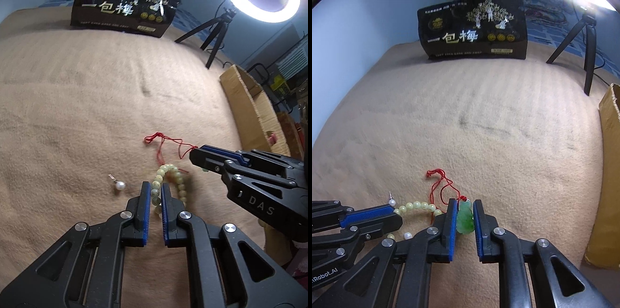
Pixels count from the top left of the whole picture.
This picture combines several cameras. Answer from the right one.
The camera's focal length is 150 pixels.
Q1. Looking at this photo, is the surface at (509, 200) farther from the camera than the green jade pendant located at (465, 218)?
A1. yes

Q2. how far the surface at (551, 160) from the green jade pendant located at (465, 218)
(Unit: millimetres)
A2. 115 millimetres

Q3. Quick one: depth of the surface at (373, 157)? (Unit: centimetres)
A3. 19.1 centimetres

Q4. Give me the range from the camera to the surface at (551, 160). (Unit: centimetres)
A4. 14.8 centimetres

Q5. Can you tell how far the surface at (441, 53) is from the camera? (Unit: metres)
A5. 0.286 metres

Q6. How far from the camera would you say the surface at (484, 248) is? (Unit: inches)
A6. 2.6 inches

